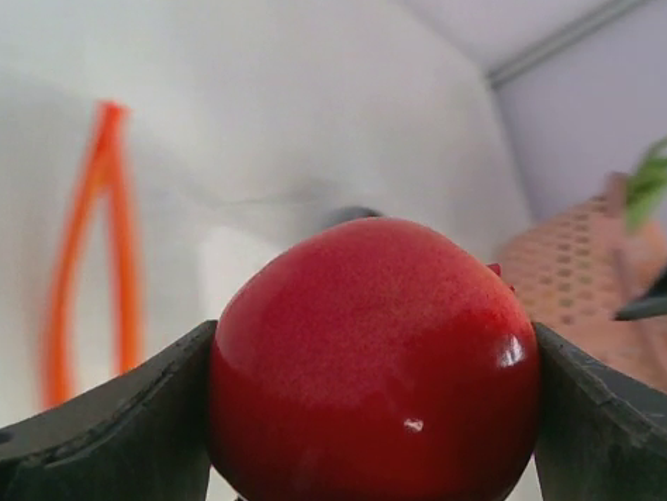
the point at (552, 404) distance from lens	0.11 m
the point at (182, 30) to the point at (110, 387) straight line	0.38 m
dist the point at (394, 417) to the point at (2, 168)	0.27 m
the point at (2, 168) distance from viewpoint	0.29 m
